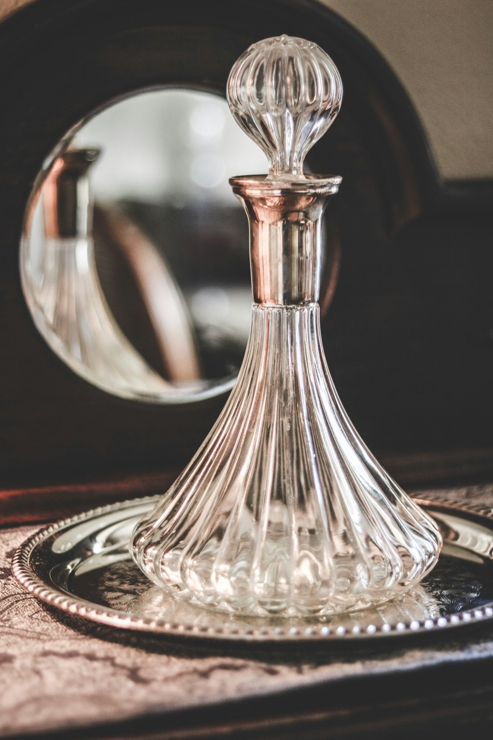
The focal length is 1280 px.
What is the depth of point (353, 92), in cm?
87.0
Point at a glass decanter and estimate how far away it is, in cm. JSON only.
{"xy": [286, 405], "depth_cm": 68.5}
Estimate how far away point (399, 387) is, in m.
0.93
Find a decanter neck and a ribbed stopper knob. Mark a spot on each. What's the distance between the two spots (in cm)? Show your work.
Decanter neck: at (284, 235), depth ≈ 66.2 cm
Ribbed stopper knob: at (284, 99), depth ≈ 66.2 cm
Difference across the image ≈ 7.0 cm
Depth difference = 66.2 - 66.2 = 0.0 cm
Total distance = √(difference across the image² + depth difference²) = √(7.0² + 0.0²) = 7.0 cm
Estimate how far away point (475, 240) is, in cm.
93.1
